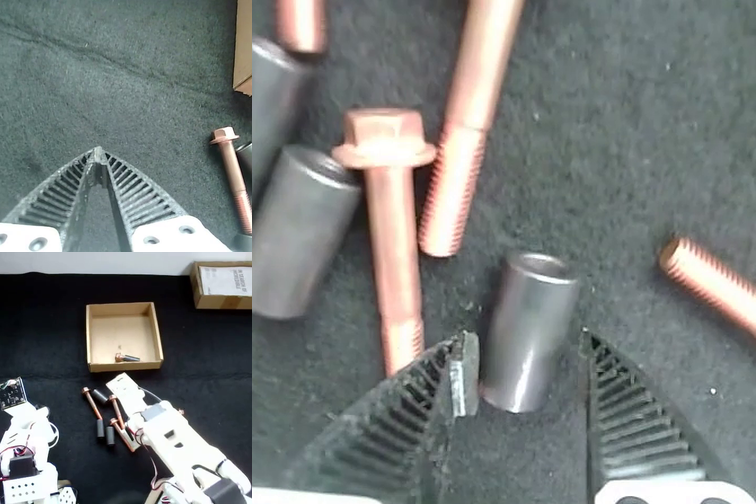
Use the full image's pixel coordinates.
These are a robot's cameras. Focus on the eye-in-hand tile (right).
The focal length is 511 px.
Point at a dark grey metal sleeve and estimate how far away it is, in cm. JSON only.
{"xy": [529, 329], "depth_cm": 12.3}
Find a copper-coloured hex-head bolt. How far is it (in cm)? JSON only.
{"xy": [394, 242], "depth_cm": 11.8}
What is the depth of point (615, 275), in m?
0.133
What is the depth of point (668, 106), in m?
0.120
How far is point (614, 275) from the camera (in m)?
0.133
